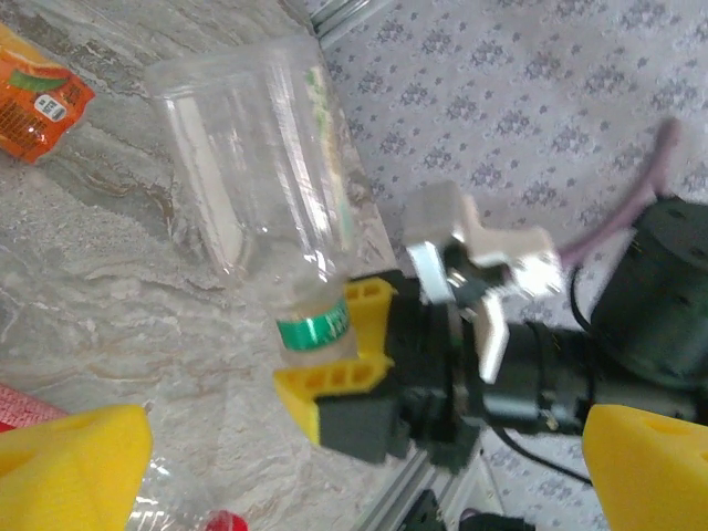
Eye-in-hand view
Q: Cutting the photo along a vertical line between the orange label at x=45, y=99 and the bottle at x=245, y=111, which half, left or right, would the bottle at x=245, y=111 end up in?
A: right
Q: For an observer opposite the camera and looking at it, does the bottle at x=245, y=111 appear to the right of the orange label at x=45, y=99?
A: no
